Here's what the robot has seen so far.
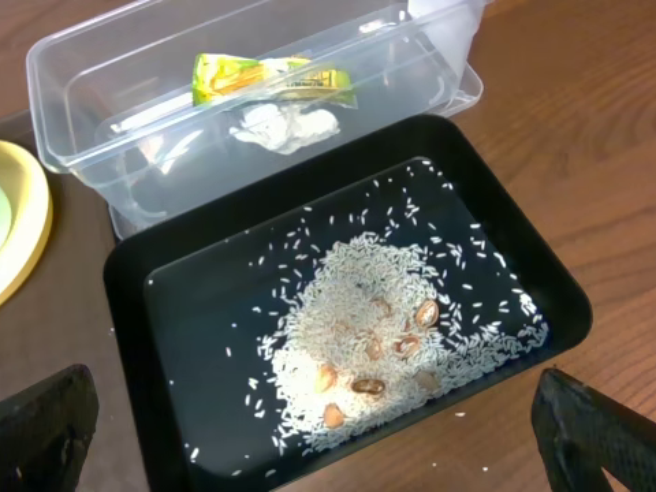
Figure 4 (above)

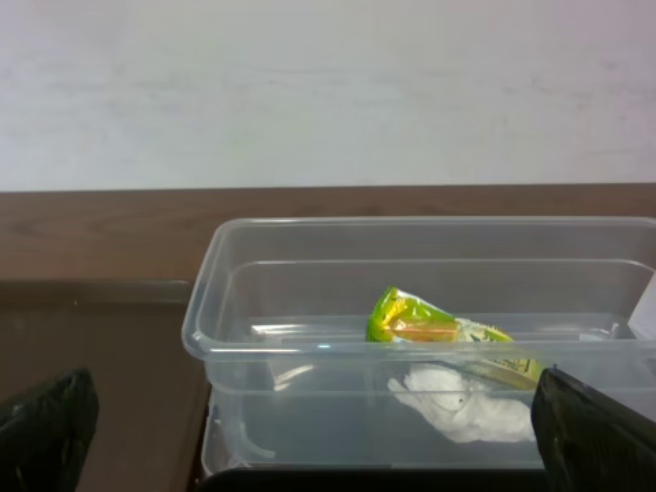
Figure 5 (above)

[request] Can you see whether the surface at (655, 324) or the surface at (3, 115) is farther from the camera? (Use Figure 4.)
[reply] the surface at (3, 115)
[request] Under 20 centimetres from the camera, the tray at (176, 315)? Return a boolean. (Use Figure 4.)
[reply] false
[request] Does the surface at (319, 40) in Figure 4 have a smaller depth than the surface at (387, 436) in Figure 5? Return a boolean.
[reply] false
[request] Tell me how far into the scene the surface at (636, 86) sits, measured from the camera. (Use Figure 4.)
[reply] 36.7 centimetres
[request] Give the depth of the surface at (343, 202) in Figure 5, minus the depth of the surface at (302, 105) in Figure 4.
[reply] 24.5 centimetres
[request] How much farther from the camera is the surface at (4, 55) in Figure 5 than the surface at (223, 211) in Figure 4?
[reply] 19.9 centimetres
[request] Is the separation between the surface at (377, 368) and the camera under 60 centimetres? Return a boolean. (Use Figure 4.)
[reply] true
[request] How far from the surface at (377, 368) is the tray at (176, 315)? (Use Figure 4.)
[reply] 14.6 centimetres
